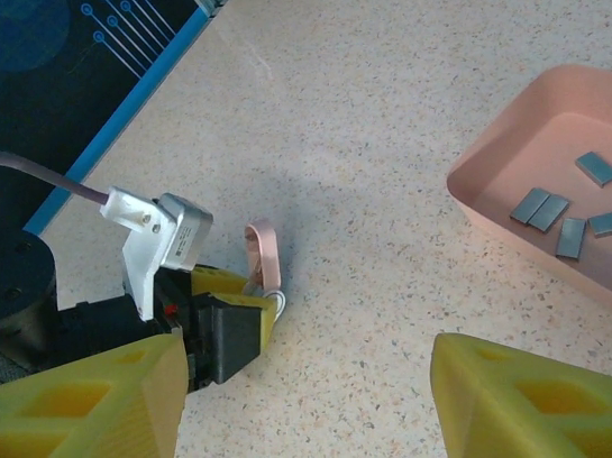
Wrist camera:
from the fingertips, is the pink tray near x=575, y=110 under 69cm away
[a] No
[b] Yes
b
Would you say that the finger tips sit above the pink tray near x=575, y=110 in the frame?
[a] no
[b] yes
a
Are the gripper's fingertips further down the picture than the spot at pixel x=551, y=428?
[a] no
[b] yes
a
